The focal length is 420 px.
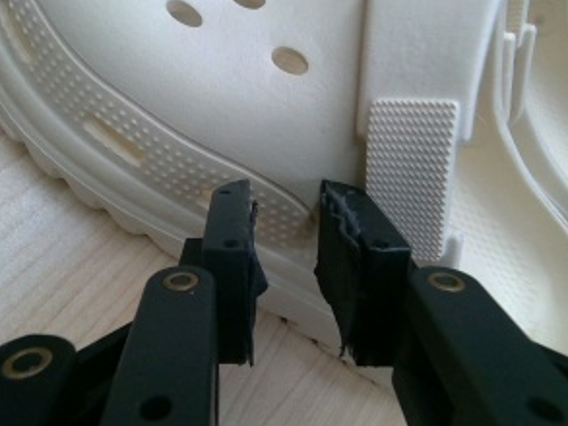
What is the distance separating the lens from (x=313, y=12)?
0.09 m

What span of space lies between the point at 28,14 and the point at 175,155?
0.05 meters

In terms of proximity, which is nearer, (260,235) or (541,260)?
(260,235)

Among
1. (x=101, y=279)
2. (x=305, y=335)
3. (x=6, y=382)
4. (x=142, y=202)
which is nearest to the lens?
(x=6, y=382)

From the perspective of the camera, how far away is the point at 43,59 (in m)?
0.09

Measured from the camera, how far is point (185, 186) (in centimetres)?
10.0

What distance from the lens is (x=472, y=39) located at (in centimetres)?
8.0

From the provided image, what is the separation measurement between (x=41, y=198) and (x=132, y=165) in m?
0.05

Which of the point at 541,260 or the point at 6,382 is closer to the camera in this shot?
the point at 6,382

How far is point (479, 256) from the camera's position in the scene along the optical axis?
6.71 inches

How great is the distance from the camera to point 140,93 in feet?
0.30

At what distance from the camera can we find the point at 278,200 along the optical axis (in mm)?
101

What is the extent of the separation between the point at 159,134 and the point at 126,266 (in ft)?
0.19

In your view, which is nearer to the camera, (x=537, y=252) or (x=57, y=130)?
(x=57, y=130)

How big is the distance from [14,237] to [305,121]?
94 millimetres

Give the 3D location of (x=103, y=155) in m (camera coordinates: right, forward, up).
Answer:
(-0.047, 0.104, 0.015)

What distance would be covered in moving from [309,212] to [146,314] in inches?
2.00

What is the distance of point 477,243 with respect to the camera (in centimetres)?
17.1

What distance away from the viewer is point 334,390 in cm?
15.8

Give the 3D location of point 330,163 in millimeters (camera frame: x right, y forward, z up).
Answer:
(10, 96, 11)

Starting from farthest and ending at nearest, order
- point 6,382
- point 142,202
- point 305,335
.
point 305,335 → point 142,202 → point 6,382

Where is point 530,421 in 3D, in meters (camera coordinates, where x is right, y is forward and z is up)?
(0.027, 0.050, -0.023)

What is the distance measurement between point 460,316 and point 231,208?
0.05m
